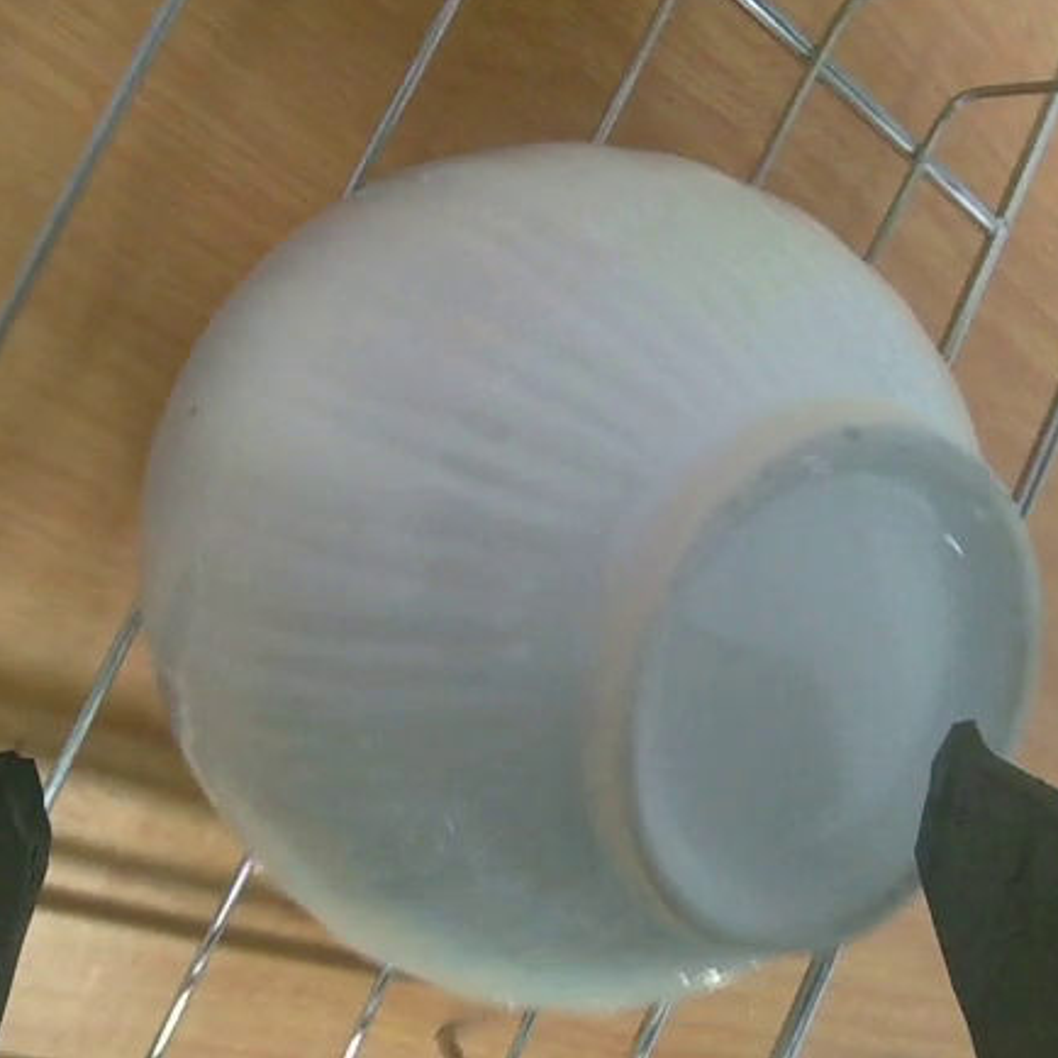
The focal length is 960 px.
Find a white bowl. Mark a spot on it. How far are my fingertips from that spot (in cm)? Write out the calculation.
Where the fingertips would meet: pixel (481, 808), depth ≈ 9.5 cm
White bowl: pixel (557, 576), depth ≈ 8.5 cm
Forward = object depth − fingertip depth = 8.5 − 9.5 = -1.0 cm
Right of the fingertips ≈ 0.7 cm
Down from the fingertips ≈ -2.4 cm
Distance = √(forward² + right² + down²) = √((-1.0)² + 0.7² + (-2.4)²) = 2.7 cm
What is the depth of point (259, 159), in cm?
15.3
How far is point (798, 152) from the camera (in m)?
0.199
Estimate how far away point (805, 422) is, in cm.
8.7
